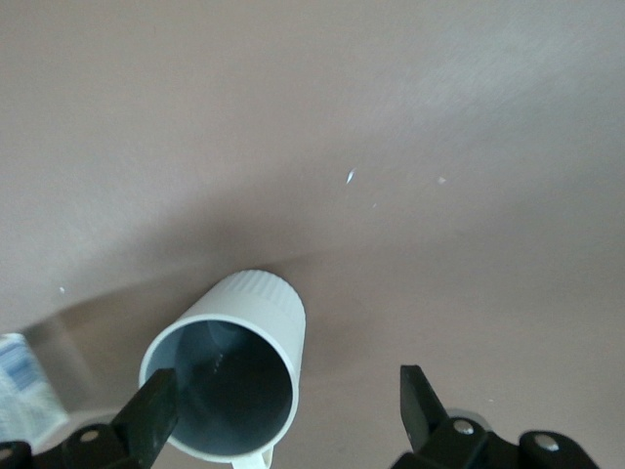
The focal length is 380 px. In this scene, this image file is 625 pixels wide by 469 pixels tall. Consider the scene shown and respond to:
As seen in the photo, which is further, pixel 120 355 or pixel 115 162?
pixel 120 355

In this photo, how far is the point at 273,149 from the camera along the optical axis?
0.266m

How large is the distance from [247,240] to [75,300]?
0.487ft

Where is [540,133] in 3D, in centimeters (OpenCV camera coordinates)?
(15.2, -6.9, 25.2)

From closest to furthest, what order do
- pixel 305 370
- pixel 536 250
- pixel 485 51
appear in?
pixel 485 51, pixel 536 250, pixel 305 370

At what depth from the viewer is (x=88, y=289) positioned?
294 millimetres

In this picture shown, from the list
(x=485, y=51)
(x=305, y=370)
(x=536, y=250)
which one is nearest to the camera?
(x=485, y=51)

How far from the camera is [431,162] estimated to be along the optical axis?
10.26 inches

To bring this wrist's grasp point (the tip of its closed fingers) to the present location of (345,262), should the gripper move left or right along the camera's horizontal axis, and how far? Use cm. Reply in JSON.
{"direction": "right", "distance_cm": 3.3}

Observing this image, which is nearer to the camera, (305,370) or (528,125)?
(528,125)

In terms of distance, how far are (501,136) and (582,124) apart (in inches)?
2.08

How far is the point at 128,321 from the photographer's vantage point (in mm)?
297

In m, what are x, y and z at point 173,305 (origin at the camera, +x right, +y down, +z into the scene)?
(-0.110, 0.054, 0.292)

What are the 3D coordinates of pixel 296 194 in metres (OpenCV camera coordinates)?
(-0.013, -0.029, 0.271)

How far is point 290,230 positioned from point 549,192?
0.597 feet

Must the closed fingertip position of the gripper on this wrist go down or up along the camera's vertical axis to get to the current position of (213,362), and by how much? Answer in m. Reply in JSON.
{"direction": "down", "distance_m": 0.029}

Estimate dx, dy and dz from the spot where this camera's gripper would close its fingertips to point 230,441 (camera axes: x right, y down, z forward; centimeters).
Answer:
(-3.5, 5.2, 4.1)

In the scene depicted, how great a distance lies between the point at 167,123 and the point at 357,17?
149mm

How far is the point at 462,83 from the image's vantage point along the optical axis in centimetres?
25.0

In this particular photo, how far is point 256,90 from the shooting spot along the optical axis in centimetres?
26.0

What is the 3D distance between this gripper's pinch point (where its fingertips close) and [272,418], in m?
0.071

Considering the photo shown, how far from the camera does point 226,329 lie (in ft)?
0.907

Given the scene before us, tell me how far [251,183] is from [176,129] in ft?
0.215

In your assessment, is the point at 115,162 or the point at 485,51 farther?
the point at 115,162

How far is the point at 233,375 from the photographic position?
263 mm

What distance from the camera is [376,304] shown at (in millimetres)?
281

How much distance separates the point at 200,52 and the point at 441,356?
28.0cm
